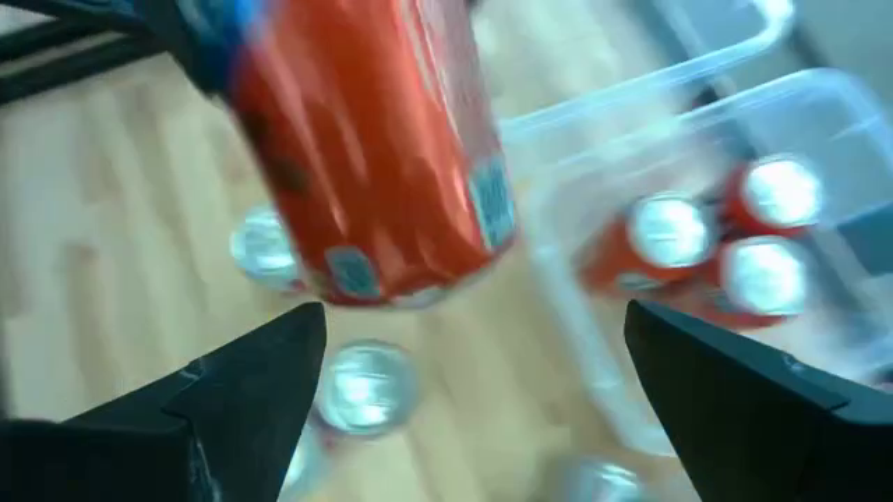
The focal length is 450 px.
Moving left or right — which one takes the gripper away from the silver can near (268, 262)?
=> right
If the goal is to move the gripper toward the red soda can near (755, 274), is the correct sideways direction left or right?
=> right
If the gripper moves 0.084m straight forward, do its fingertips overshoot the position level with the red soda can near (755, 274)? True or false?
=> False
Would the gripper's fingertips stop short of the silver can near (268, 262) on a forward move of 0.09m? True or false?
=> True
